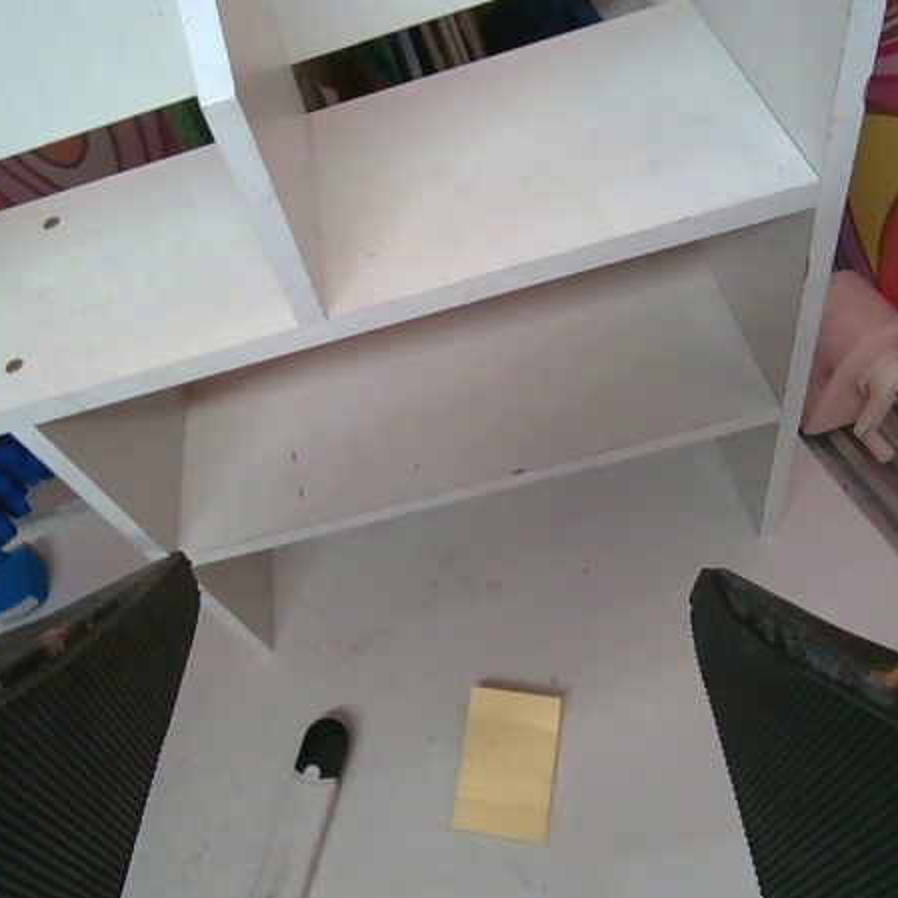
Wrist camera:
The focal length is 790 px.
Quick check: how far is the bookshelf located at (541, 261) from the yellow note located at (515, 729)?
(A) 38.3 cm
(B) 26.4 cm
(B)

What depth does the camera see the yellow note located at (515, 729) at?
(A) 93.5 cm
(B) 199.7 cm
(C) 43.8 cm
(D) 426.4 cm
(C)

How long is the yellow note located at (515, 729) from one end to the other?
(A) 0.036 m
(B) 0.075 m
(B)

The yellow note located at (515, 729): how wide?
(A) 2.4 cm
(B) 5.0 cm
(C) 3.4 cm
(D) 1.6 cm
(B)

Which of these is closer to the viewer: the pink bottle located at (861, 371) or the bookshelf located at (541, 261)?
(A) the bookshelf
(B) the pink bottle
(A)

